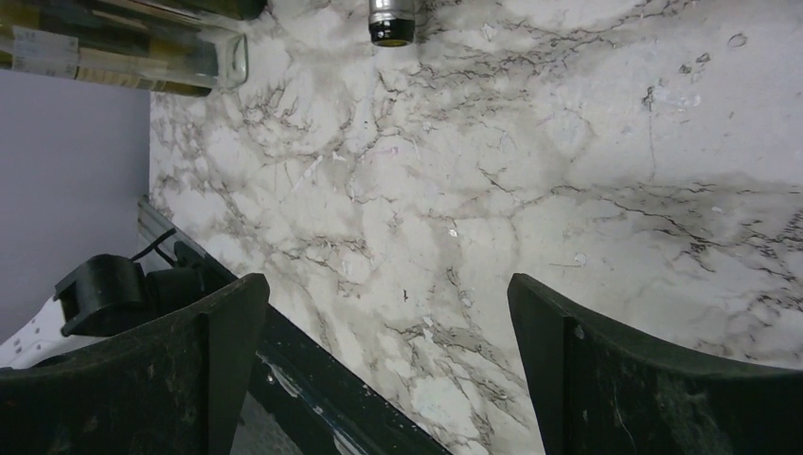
If you want to line up with the wine bottle at pixel x=84, y=40, is it a left or a right move? Tell me briefly. Easy: left.
If the end effector travels 100 mm straight along where it's pointed, does it stop short of the wine bottle at pixel x=84, y=40? Yep
